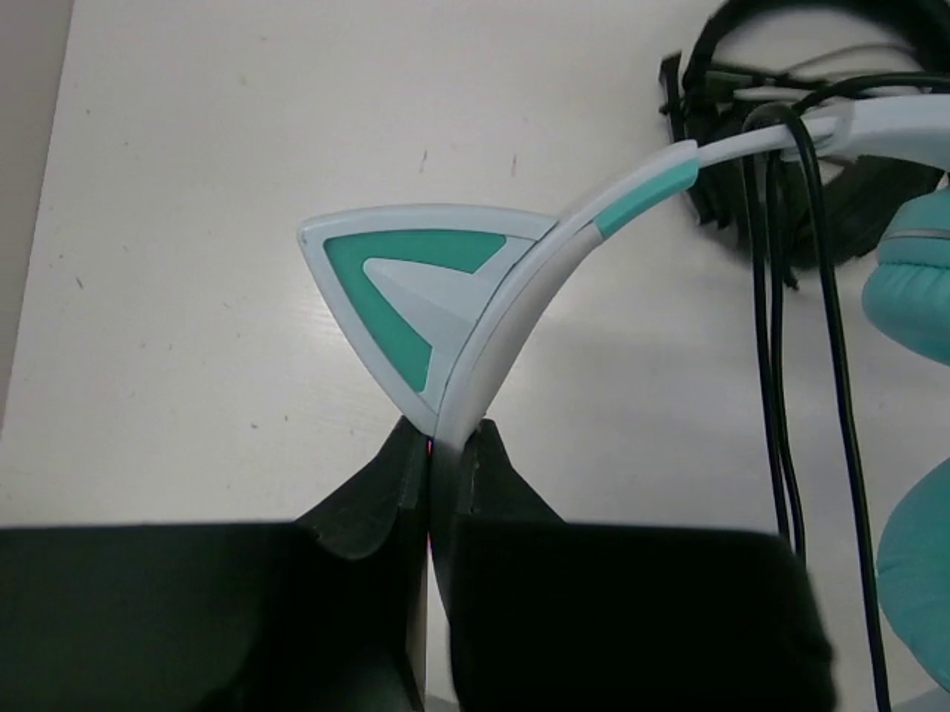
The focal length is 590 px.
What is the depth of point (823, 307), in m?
0.372
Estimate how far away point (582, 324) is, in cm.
39.4
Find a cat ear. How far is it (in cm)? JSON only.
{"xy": [401, 282], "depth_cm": 11.9}
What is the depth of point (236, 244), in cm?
42.9
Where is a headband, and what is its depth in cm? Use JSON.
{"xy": [639, 193], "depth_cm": 11.2}
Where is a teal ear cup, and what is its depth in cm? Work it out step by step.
Location: (921, 282)
Edges: (906, 203), (906, 346)
Size in pixels = 346 - 203 = 143 px
Real size ≈ 3.4 cm
Distance from the camera = focal length * real size / size in pixels = 590 * 3.4 / 143 = 14.0 cm
